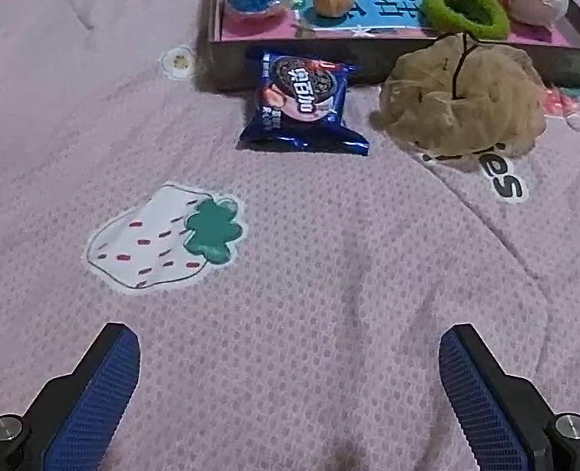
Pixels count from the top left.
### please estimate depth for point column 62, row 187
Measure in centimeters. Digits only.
23.3

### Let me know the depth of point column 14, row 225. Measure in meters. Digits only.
0.218

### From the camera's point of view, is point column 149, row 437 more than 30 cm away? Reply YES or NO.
NO

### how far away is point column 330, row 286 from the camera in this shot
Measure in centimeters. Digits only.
20.4

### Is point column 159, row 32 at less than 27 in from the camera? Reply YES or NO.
YES

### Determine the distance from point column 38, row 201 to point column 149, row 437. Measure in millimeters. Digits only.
139

